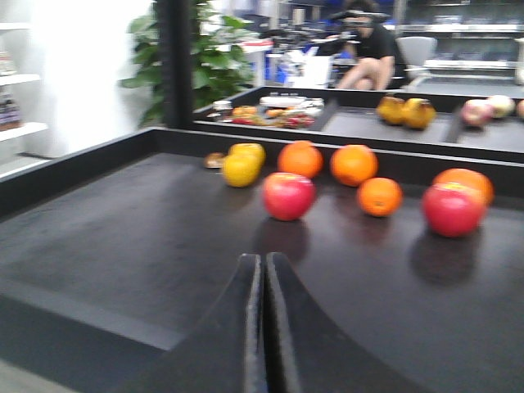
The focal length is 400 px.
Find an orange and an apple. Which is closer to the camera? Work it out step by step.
Orange: pixel (354, 161), depth ≈ 88.7 cm
Apple: pixel (288, 192), depth ≈ 72.8 cm
Comparison: 72.8 < 88.7
Closer: apple
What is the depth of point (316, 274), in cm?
60.7
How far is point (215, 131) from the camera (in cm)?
120.4
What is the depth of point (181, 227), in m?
0.745
